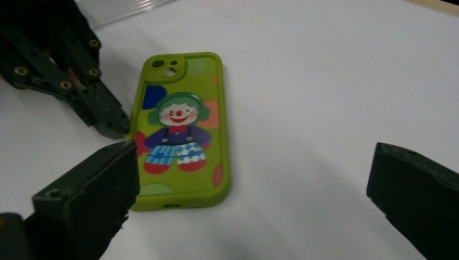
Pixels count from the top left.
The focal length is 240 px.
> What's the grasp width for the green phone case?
7 centimetres
